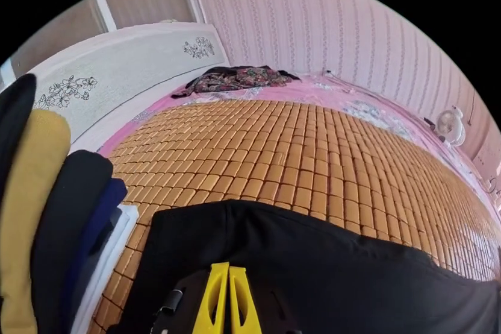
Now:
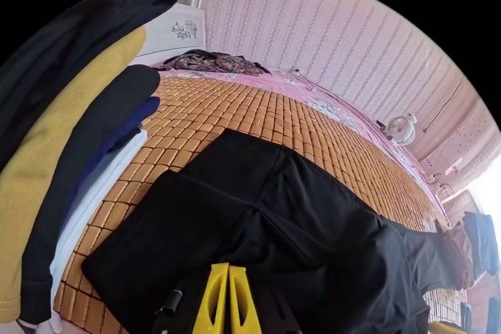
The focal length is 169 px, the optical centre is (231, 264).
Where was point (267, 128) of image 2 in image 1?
[291, 167]
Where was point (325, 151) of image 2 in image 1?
[375, 189]
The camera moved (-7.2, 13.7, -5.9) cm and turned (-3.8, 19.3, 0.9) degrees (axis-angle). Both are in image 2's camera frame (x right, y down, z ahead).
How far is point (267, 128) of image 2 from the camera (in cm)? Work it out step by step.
Same point in image 1: (291, 167)
Lens distortion: too large to triangulate
Estimated depth ≈ 32.5 cm
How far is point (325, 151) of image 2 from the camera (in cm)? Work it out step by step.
Same point in image 1: (375, 189)
Lens distortion: too large to triangulate
Estimated depth ≈ 33.9 cm
